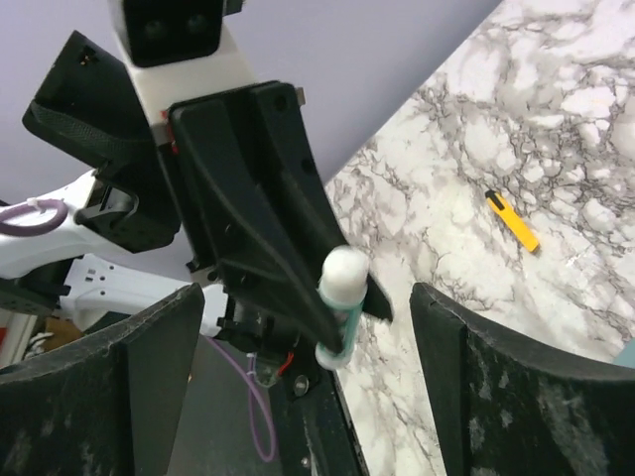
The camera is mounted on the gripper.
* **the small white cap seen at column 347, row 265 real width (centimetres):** 1.8
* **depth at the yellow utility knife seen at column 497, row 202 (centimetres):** 46.5
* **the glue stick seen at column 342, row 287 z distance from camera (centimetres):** 15.2
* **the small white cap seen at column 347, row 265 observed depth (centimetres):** 15.0
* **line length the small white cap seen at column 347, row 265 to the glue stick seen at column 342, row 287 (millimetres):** 9
